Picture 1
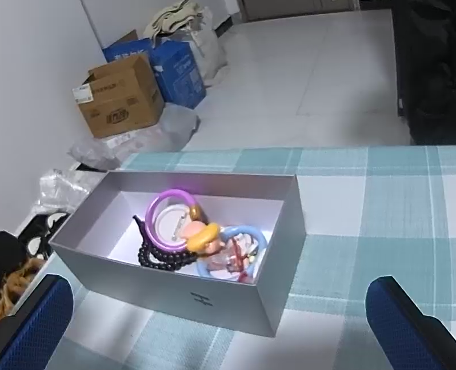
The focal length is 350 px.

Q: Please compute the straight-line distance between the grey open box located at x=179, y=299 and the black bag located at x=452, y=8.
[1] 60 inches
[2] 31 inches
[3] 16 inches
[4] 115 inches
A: 3
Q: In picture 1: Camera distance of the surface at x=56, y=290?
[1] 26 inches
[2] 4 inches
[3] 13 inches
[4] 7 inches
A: 2
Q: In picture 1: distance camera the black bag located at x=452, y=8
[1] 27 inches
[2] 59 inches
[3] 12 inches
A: 3
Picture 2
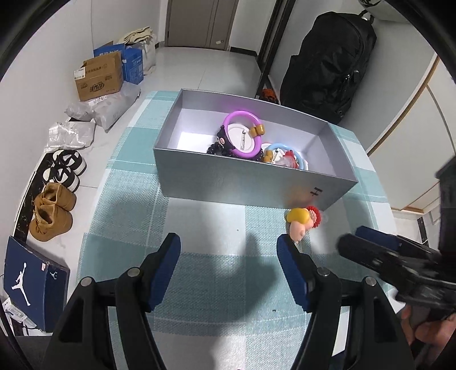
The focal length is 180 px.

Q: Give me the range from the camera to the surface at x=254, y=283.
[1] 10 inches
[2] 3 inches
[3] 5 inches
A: 3
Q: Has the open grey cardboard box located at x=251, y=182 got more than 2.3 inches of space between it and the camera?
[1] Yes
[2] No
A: 1
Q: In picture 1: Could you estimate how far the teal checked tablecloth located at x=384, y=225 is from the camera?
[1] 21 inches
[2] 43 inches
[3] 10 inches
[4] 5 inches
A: 3
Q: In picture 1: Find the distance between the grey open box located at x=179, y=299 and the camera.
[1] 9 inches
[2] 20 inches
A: 1
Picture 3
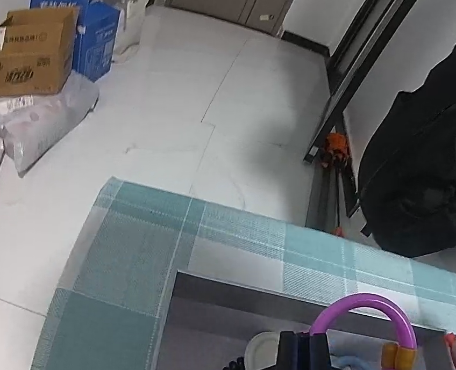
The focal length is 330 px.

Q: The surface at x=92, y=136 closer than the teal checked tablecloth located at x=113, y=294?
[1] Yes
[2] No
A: 2
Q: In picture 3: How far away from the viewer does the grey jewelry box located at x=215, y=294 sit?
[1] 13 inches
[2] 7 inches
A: 2
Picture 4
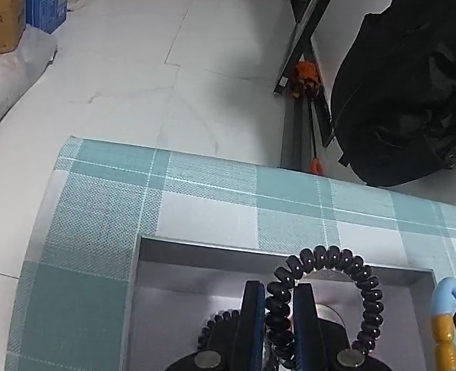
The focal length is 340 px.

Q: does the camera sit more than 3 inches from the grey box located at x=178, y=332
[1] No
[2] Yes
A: 2
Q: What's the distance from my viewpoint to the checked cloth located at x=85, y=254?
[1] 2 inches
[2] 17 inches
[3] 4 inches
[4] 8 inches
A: 4
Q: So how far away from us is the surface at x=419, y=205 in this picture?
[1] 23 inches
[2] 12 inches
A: 2
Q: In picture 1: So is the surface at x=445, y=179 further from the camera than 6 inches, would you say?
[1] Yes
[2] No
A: 1
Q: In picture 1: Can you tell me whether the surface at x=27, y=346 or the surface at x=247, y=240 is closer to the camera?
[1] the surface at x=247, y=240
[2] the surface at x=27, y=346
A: 2
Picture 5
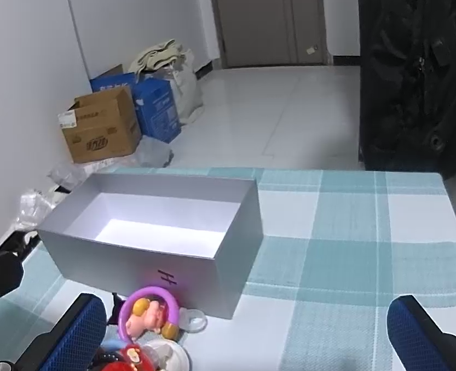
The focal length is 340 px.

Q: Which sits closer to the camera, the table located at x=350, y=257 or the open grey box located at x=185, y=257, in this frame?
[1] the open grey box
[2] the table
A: 1
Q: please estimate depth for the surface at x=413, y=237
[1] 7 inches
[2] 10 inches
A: 2
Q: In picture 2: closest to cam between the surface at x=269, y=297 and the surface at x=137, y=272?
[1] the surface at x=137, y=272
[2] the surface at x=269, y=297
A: 1
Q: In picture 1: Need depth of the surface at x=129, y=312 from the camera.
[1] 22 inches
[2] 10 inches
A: 2
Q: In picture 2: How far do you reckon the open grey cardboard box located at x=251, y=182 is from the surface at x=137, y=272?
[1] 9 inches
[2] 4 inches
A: 2
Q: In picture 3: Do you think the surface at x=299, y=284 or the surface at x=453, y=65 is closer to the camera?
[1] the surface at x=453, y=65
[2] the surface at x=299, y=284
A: 2
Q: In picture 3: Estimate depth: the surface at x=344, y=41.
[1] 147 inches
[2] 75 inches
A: 2
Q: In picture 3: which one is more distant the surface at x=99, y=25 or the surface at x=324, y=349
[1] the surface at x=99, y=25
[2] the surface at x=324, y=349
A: 1
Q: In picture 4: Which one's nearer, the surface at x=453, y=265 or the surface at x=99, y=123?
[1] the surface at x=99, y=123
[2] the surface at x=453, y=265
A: 2
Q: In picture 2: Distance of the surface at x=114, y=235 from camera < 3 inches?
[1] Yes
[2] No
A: 2
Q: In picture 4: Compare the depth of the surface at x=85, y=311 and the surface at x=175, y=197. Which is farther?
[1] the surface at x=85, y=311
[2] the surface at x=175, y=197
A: 2
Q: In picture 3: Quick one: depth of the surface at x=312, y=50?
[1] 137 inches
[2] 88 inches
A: 2
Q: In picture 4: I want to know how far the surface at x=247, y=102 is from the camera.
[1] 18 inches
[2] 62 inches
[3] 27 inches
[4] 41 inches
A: 4
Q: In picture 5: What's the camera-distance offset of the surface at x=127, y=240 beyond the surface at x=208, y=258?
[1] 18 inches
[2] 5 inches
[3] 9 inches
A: 2
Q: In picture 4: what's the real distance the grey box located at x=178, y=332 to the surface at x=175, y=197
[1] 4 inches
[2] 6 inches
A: 1
